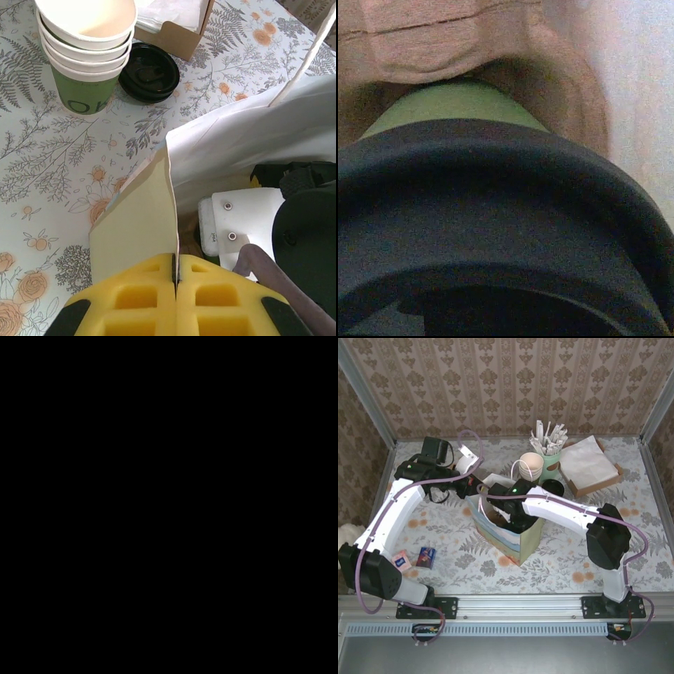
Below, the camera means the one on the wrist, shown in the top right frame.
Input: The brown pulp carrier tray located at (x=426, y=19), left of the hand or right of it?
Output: left
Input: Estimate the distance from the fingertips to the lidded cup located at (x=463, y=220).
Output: approx. 1.9 inches
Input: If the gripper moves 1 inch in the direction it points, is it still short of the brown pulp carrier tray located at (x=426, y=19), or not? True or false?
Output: true
